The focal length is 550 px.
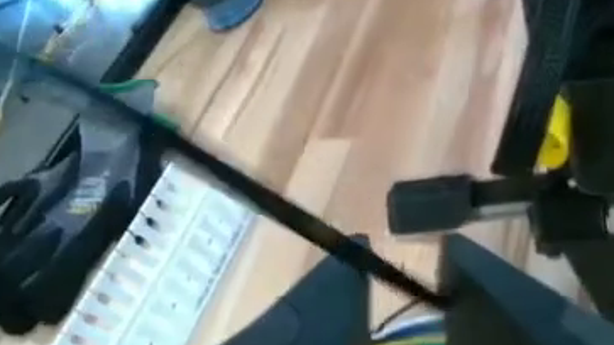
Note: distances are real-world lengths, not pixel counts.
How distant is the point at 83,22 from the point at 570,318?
12.173 ft

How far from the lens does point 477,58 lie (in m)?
0.39

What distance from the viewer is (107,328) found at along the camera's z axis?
0.35 m

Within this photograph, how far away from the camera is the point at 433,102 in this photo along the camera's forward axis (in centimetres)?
38.0

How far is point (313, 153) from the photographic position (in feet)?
1.34

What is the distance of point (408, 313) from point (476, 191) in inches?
3.88

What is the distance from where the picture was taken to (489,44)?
38.9 centimetres

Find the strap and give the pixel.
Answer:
[264, 195]

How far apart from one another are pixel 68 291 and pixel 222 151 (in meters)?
0.16

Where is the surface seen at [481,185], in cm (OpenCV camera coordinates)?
(7.2, 0.5, 21.9)

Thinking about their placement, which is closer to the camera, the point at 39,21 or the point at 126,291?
the point at 126,291

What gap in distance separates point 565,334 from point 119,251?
13.10 inches

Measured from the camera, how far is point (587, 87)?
6.01 inches

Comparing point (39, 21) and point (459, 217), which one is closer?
point (459, 217)

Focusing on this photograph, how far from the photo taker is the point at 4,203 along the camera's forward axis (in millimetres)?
520

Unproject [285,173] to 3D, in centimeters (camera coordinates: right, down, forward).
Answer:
(-1.5, 0.1, 40.8)

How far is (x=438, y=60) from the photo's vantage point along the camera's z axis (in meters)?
0.41
